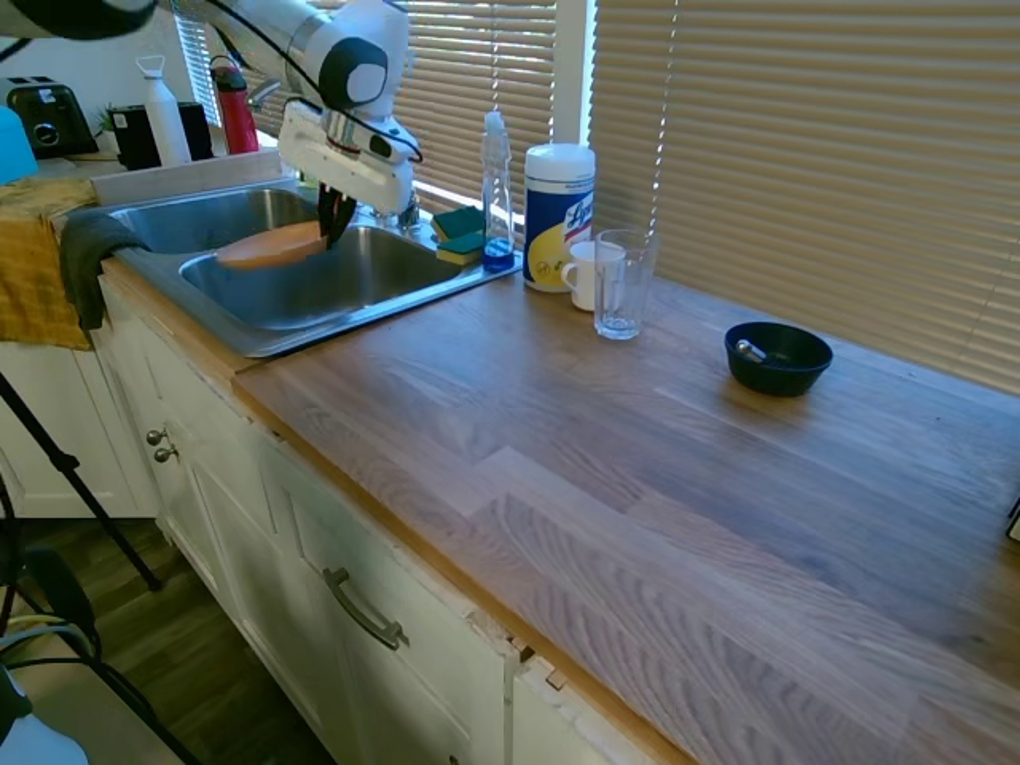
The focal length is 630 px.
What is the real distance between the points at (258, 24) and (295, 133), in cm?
17.9
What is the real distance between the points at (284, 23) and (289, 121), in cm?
18.3
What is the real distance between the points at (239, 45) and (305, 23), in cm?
8.9
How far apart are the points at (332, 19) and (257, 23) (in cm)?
8.4
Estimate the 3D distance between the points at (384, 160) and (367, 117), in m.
0.055
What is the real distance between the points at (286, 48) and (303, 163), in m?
0.203
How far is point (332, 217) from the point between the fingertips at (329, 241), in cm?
4.6
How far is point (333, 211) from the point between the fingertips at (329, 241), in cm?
5.7
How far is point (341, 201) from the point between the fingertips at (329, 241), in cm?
7.7
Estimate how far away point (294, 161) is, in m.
0.885
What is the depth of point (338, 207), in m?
0.905
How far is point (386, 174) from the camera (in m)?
0.852
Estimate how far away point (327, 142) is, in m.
0.858
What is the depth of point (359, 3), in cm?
71.8
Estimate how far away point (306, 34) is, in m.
0.682
